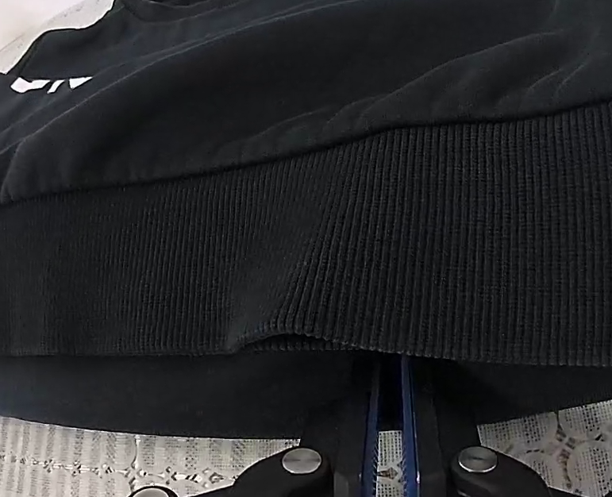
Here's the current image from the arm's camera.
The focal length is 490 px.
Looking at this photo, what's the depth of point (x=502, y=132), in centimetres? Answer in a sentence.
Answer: Along the camera's viewing axis, point (x=502, y=132) is 10.5 cm out.
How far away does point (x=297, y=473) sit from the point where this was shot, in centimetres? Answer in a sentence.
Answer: The distance between the lens and point (x=297, y=473) is 7.7 cm.
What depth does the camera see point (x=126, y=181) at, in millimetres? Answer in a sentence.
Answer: Seen from the camera, point (x=126, y=181) lies at a depth of 154 mm.
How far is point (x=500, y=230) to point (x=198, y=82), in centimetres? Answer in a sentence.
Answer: The Euclidean distance from point (x=500, y=230) to point (x=198, y=82) measures 11.3 cm.
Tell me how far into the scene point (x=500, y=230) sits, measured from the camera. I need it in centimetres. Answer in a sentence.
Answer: Point (x=500, y=230) appears at a camera distance of 9.7 cm.
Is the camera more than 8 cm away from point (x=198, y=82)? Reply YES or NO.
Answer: YES.
